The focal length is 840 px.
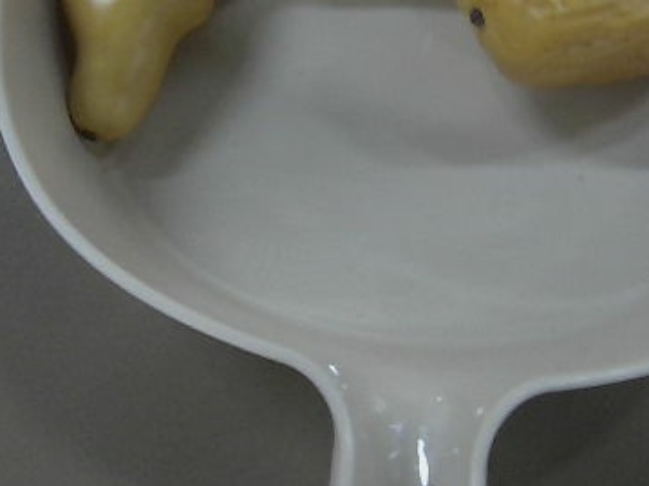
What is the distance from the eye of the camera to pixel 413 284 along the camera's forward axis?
0.761ft

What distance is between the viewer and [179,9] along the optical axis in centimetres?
22.7

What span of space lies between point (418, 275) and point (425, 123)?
0.04 metres

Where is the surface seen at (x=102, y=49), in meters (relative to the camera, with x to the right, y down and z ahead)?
(-0.059, -0.051, 0.222)

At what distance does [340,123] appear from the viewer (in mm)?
242

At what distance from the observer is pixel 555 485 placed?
8.89 inches

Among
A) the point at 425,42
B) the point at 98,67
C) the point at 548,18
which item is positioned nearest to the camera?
the point at 548,18

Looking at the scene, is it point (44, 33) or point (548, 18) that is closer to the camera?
point (548, 18)

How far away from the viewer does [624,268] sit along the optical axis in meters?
0.23

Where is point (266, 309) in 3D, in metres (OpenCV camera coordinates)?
(-0.016, 0.018, 0.231)

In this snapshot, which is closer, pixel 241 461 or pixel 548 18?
pixel 548 18

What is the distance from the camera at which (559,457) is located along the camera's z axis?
22.7 centimetres

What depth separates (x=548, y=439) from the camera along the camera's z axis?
228 mm

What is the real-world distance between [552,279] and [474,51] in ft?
0.23

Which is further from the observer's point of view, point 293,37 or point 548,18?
point 293,37

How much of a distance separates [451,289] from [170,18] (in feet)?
0.35

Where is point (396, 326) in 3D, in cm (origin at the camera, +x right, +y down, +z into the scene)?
(2.0, 2.3, 22.9)

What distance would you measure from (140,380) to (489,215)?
10.7cm

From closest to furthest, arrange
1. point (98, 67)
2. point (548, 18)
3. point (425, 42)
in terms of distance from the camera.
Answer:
point (548, 18) < point (98, 67) < point (425, 42)

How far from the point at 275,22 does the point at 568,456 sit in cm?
14.8

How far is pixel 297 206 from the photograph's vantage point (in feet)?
0.78

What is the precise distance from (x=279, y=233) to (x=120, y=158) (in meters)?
0.05

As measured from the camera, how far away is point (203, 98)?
244mm
